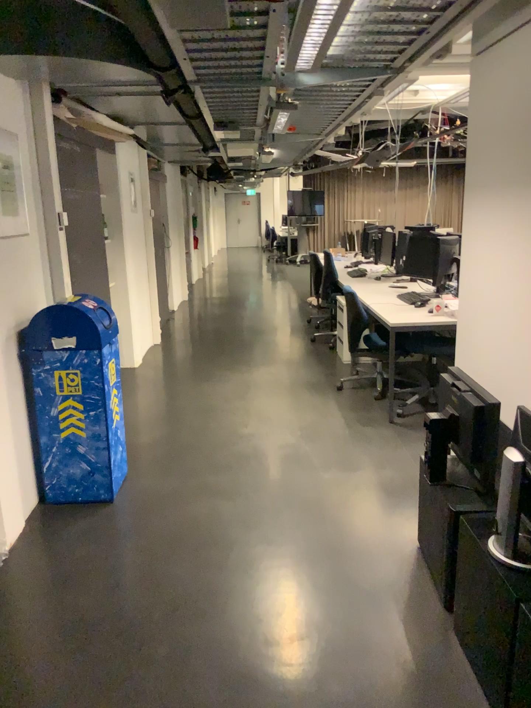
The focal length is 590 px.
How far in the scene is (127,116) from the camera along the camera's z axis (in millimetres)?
4305

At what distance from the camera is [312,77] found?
284 cm

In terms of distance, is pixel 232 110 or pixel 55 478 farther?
pixel 232 110

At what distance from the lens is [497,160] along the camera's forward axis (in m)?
2.14

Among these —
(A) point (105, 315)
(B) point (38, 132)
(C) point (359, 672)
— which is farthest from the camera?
(A) point (105, 315)

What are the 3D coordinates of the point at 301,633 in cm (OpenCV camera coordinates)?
(14, 105, 217)

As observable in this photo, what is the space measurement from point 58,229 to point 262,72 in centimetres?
140

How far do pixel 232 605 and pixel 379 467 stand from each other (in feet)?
4.85

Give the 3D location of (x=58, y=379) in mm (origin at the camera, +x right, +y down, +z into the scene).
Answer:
(-1054, 167, 3018)

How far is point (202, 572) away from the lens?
2537 mm

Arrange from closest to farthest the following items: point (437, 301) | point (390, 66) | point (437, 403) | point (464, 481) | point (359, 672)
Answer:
point (359, 672) < point (464, 481) < point (437, 403) < point (390, 66) < point (437, 301)

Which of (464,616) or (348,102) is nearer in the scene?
(464,616)

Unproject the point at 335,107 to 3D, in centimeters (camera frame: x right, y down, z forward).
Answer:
(46, -156, 387)

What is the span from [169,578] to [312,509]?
866 millimetres

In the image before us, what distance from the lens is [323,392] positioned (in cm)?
490

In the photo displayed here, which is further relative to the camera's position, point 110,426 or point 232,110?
point 232,110

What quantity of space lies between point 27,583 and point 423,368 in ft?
10.3

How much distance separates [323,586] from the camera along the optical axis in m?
2.43

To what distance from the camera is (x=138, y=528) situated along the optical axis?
2.90 metres

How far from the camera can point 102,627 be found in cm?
221

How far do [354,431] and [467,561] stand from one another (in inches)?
82.4

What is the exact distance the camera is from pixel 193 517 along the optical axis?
2998 mm

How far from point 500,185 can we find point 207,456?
2363 mm
